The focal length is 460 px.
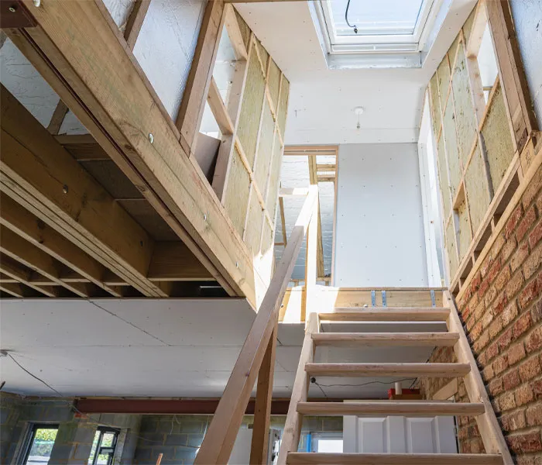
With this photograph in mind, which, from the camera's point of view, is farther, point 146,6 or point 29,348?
point 29,348

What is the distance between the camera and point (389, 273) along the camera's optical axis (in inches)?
206

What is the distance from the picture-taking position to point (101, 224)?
2330 millimetres

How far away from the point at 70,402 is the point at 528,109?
7350mm

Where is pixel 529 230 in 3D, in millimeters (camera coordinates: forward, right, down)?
(1852, 1047, -8)

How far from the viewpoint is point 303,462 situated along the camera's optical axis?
6.54 ft

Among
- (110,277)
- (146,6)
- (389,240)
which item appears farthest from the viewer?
(389,240)

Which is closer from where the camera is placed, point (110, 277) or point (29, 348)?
point (110, 277)

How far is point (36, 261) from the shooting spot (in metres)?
2.60

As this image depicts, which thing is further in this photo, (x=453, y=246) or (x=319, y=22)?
(x=319, y=22)

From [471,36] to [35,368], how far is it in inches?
213

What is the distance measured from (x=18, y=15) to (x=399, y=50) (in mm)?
4311

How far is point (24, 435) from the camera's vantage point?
24.4 feet

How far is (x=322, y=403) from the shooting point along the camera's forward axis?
2.26 metres

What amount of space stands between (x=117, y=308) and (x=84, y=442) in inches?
216

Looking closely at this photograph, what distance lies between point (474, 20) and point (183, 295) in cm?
285

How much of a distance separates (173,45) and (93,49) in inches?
31.6

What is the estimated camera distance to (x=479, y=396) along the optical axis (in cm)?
232

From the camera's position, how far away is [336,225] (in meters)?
5.50

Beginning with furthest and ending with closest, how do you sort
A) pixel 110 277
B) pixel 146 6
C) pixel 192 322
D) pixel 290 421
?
pixel 192 322, pixel 110 277, pixel 290 421, pixel 146 6

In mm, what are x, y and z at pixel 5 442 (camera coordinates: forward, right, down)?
(7227, -4185, 3317)

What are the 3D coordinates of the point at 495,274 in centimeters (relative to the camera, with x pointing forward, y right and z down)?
(231, 114, 21)

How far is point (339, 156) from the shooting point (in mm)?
5934
